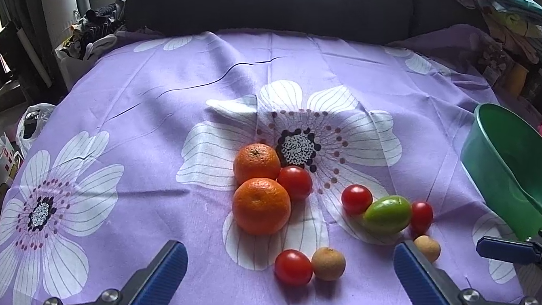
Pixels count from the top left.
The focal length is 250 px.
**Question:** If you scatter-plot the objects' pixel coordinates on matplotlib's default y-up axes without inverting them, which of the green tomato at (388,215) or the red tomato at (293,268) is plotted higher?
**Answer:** the red tomato

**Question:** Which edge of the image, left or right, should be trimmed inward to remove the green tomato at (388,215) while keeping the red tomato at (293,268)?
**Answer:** right

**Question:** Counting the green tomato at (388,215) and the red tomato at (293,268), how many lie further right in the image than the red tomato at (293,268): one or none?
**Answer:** one

